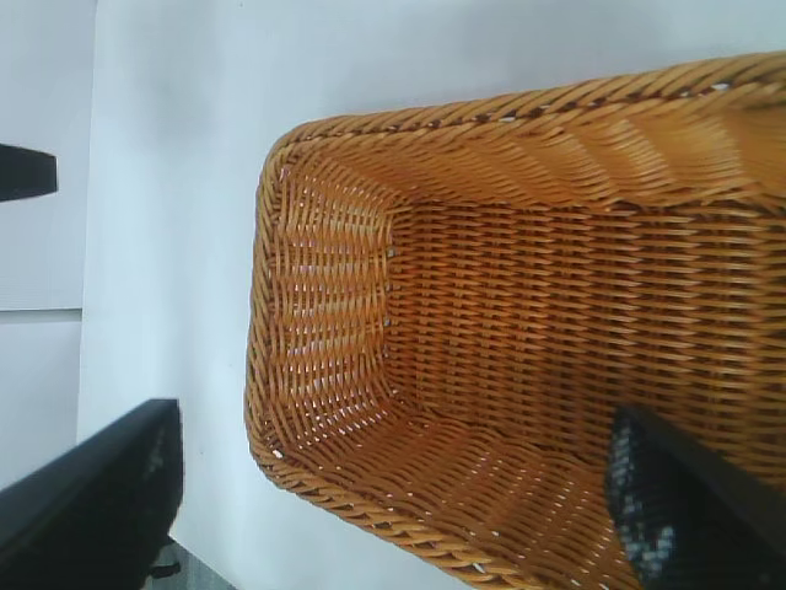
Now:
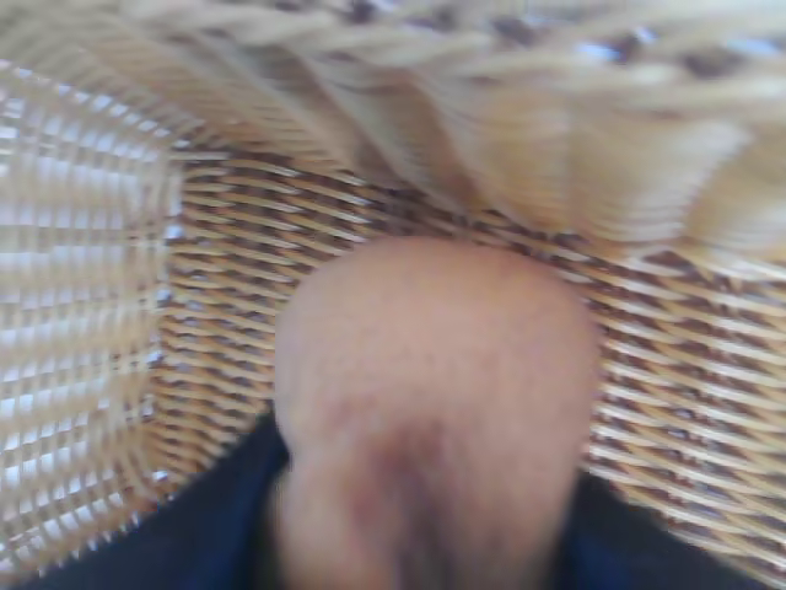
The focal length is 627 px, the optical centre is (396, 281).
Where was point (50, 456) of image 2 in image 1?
[340, 375]
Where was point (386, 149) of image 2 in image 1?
[473, 179]
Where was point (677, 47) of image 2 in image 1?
[528, 110]
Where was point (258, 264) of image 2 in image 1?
[432, 259]
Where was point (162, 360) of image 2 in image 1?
[390, 323]
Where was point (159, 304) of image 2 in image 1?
[386, 292]
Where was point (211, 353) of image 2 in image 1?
[414, 313]
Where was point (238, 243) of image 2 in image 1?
[421, 250]
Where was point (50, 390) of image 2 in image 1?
[339, 338]
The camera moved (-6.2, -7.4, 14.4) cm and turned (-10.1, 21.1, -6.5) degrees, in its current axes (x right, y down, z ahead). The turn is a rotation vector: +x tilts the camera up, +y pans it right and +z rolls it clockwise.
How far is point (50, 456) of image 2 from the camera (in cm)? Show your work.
Match in image 1: (340, 375)
Lens distortion: small
Without the rotation = (340, 375) rotated by (10.1, -21.1, 6.5) degrees = (84, 245)
Parallax in y = 245 - 456 = -211 px
Pixels from centre = 245 - 281 = -36 px
Depth = (focal length * move down - pixels from centre * move ahead) / parallax = (627 * (-7.4) - (-36) * 14.4) / (-211) = (-4639.8 - (-518.4)) / (-211) = -4121.4 / (-211) = 19.5 cm
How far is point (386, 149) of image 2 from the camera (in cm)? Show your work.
Match in image 1: (473, 179)
Lens distortion: small
Without the rotation = (473, 179) rotated by (10.1, -21.1, 6.5) degrees = (255, 53)
Parallax in x = 255 - 386 = -131 px
Pixels from centre = 255 - 396 = -141 px
Depth = (focal length * move right - pixels from centre * move ahead) / parallax = (627 * (-6.2) - (-141) * 14.4) / (-131) = (-3887.4 - (-2030.4)) / (-131) = -1857 / (-131) = 14.2 cm
